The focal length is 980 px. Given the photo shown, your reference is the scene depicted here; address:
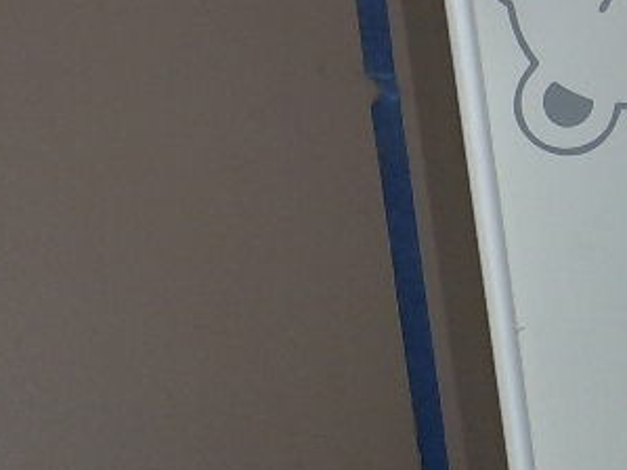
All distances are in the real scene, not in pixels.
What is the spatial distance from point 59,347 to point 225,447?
0.066 m

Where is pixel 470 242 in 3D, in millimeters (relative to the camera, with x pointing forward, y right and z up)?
(335, 53, -2)

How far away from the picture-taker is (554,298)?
338 mm

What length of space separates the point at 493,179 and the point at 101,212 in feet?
0.430

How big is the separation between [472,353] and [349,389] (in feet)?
0.144

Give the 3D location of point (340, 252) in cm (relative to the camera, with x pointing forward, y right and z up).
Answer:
(33.2, 0.9, -0.6)

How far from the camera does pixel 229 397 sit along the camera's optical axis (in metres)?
0.338

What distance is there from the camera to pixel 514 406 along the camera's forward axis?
1.110ft

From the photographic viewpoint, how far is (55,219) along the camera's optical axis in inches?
12.72

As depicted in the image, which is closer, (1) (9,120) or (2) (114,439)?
(1) (9,120)

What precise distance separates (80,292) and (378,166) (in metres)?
0.109

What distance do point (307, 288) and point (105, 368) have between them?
74mm

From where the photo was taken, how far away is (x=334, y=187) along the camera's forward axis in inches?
12.93

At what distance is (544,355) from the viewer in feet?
1.119

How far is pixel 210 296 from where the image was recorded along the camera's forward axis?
332 millimetres

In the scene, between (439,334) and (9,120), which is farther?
(439,334)

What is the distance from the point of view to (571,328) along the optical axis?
0.340m

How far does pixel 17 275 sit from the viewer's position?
12.82 inches

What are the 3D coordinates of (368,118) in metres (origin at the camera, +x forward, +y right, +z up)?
(0.325, 0.018, 0.039)

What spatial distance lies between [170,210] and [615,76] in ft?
0.506
